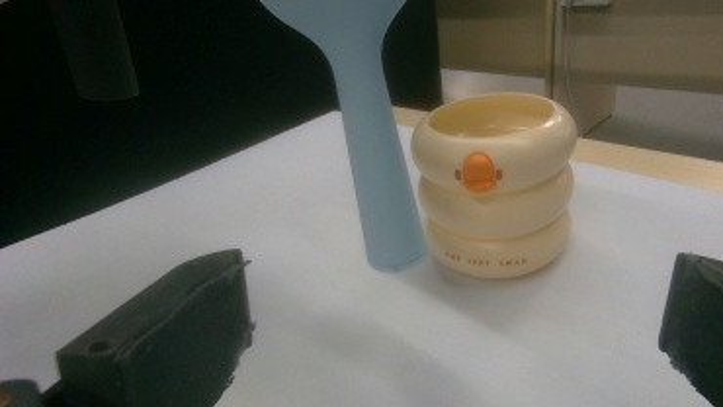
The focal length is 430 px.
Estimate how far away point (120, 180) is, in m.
0.64
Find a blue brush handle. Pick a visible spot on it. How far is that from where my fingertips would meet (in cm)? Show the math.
Where the fingertips would meet: pixel (447, 259), depth ≈ 11.2 cm
Blue brush handle: pixel (389, 218), depth ≈ 19.9 cm
Ahead = object depth - fingertip depth = 19.9 - 11.2 = 8.7 cm
Right of the fingertips ≈ -2.0 cm
Down from the fingertips ≈ -1.4 cm
Straight-line distance = sqrt(ahead^2 + right^2 + down^2) = sqrt(8.7^2 + (-2.0)^2 + (-1.4)^2) = 9.0 cm
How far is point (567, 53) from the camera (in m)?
1.49
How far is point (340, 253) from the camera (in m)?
0.34
